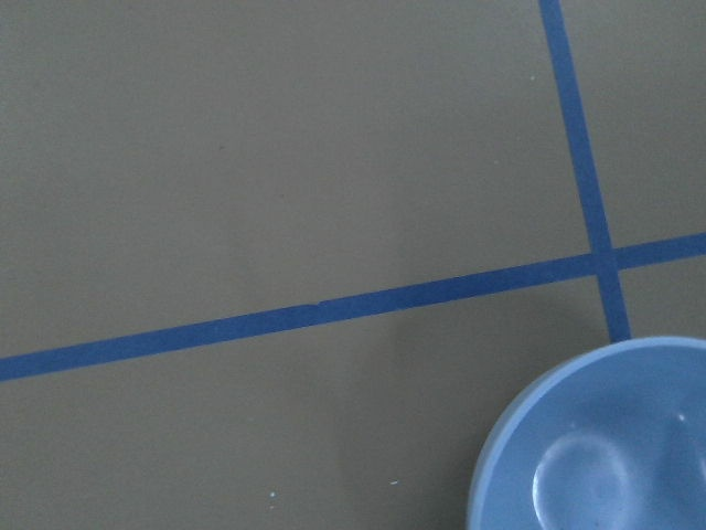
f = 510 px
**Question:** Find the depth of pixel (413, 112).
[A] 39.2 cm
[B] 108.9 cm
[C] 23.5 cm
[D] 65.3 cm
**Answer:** C

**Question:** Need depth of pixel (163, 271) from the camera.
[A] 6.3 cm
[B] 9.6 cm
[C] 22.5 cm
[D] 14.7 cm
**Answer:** C

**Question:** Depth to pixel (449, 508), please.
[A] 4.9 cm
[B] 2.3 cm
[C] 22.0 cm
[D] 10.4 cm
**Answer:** C

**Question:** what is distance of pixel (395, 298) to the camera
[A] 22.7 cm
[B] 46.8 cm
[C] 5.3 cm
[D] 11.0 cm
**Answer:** A

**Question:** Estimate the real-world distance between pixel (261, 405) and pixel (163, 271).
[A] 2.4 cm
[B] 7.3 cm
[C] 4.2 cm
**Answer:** B

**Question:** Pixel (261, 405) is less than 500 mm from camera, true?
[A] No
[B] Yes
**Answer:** B

